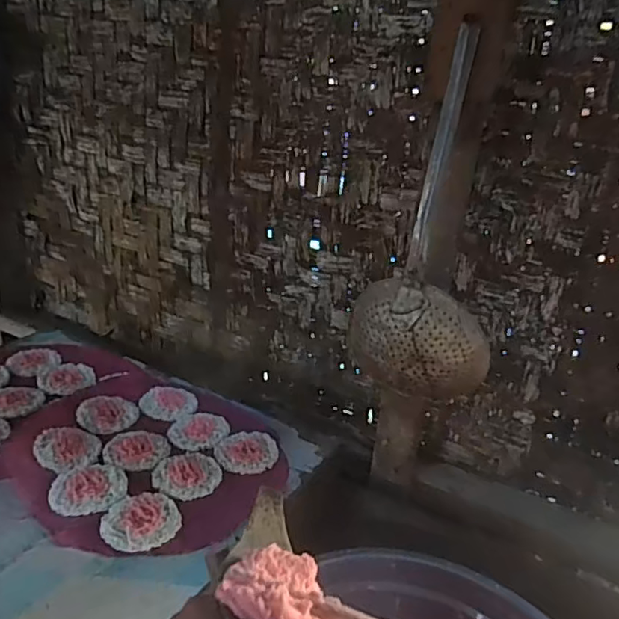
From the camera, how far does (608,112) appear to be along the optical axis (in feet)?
2.33

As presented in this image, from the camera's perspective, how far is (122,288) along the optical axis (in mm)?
1181

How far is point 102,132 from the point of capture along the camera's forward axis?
107.5 cm

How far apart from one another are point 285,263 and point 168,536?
0.50m

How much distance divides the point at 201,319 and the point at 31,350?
1.013 ft

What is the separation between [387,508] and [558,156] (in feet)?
1.76

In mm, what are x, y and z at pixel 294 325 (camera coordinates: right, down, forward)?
(-26, 29, 1018)

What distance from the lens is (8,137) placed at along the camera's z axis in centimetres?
116.5

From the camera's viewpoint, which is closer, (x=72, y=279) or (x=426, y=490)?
(x=426, y=490)

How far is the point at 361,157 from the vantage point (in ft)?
2.80

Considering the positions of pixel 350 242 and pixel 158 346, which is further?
pixel 158 346

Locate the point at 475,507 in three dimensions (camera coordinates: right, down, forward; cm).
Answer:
(24.8, 29.5, 84.4)

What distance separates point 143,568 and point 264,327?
54.7 centimetres

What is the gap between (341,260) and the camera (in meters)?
0.92

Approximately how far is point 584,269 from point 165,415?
2.011 feet

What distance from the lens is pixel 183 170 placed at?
100.7 cm

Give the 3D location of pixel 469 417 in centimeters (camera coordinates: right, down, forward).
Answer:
(25.8, 17.5, 91.5)

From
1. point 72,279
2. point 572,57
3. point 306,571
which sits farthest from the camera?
point 72,279

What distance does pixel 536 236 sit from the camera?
2.579ft

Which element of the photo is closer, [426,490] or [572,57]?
[572,57]

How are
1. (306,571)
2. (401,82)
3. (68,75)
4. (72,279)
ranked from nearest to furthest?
(306,571) → (401,82) → (68,75) → (72,279)

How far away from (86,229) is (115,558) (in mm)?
785

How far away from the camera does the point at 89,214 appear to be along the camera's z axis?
115.8 cm
